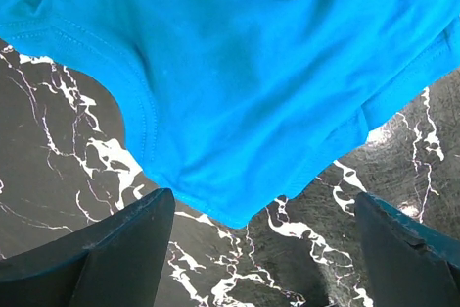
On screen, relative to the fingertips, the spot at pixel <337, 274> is lower.
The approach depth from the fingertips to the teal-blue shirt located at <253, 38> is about 109 millimetres.
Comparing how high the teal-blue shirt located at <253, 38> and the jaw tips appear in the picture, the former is higher.
